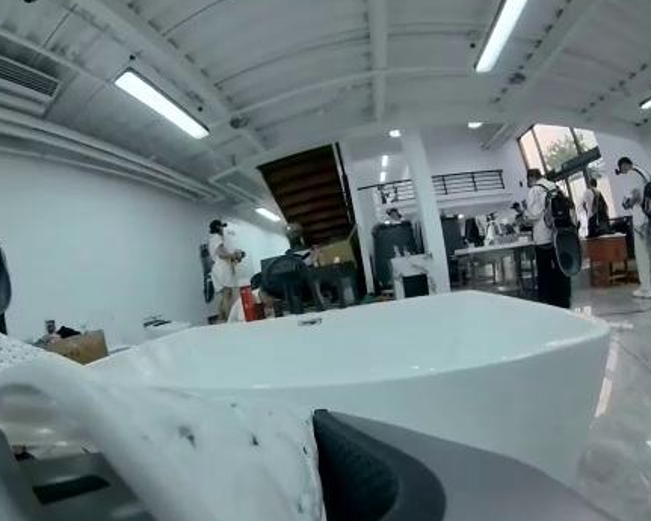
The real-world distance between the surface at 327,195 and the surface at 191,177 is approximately two hundred twenty-eight centimetres.
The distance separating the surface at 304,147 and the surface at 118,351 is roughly three hundred twenty-nine centimetres.
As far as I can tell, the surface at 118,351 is one hundred fifty-four centimetres from the camera.
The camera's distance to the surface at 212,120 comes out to two hundred forty-one centimetres.
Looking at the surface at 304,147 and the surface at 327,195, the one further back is the surface at 327,195.
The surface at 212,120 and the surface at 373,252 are two hundred sixty-five centimetres apart.
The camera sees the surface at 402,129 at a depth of two hundred eighty-six centimetres.
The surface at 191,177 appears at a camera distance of three hundred nine centimetres.
